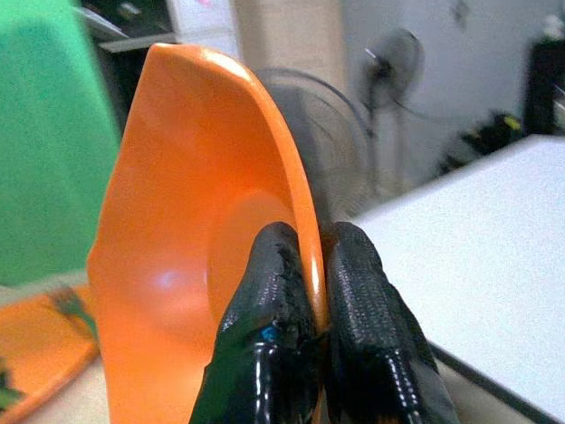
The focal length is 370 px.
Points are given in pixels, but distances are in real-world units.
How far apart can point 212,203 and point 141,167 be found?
39 mm

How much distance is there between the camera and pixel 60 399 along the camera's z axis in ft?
1.035

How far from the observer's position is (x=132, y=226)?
0.663 ft

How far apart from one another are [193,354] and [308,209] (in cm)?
14.9

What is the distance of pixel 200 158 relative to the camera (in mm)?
168

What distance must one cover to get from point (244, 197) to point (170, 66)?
63mm

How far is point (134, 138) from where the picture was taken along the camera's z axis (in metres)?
0.170

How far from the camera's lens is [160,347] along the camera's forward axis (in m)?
0.198

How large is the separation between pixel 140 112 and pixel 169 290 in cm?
9.9

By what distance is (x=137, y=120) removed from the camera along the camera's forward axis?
16.1 centimetres

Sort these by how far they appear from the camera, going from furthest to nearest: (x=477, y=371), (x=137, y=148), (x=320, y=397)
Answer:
(x=477, y=371), (x=137, y=148), (x=320, y=397)

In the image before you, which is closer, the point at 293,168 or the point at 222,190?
the point at 293,168

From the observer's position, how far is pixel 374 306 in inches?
2.51

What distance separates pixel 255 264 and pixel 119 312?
0.162 metres

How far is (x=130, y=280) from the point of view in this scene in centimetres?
20.7

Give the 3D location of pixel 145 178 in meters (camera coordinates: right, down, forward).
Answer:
(-0.069, -0.017, 0.187)

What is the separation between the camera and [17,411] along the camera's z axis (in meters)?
0.307

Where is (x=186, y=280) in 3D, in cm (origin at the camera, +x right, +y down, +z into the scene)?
(-5.3, 3.8, 20.5)

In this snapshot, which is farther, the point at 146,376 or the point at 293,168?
the point at 146,376

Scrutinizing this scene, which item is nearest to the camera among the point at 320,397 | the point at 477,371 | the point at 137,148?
the point at 320,397

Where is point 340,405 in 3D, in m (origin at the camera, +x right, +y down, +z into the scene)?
(0.010, 0.032, 0.062)

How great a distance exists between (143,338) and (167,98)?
0.128 meters

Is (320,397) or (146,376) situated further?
(146,376)
